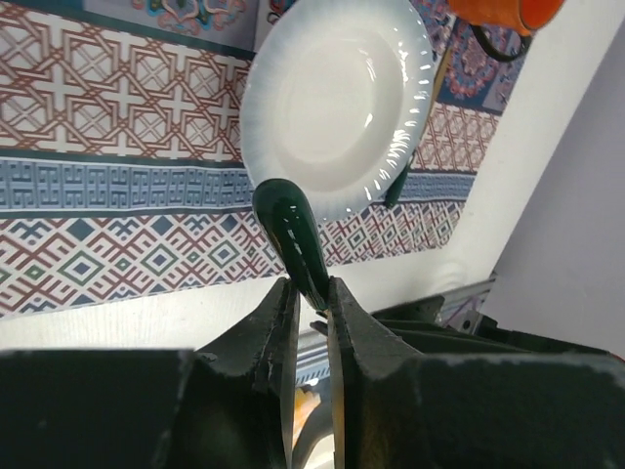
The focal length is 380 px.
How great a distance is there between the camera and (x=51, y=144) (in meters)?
0.254

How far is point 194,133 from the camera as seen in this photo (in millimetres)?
305

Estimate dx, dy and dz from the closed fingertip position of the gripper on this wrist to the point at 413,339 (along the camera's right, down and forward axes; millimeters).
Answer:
(49, 31, 36)

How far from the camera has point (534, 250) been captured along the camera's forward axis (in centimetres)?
80.3

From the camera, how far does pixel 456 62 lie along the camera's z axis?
440mm

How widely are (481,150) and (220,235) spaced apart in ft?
1.352

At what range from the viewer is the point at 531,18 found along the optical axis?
35.7 centimetres

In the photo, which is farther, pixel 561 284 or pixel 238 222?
pixel 561 284

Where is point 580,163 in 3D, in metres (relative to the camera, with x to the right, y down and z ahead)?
(0.506, -0.141, 0.717)

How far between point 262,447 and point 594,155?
0.844 metres

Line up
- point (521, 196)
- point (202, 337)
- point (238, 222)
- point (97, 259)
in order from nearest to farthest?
point (97, 259)
point (238, 222)
point (202, 337)
point (521, 196)

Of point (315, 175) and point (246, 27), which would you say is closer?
point (246, 27)

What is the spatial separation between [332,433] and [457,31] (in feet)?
2.174

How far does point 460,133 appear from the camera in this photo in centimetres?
51.2

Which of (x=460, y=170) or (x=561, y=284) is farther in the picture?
(x=561, y=284)

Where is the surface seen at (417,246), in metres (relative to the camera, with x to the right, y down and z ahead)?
(0.162, 0.013, 0.593)

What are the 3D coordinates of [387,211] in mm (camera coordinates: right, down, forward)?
(98, -35, 504)

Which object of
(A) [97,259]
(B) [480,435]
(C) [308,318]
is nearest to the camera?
(B) [480,435]

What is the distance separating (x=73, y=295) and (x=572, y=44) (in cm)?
72.3

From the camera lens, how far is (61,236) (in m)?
0.287

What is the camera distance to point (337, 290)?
123 millimetres

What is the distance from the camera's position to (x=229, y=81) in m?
0.300

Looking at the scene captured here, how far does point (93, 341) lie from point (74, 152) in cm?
17.9

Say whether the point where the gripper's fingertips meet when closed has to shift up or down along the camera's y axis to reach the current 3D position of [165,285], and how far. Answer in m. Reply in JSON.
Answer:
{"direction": "down", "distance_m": 0.027}

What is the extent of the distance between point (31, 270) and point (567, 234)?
854mm

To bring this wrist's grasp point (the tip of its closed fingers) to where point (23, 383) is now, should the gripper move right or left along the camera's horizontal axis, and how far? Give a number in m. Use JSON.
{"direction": "left", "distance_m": 0.025}

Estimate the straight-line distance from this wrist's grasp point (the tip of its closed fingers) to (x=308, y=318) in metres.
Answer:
0.385
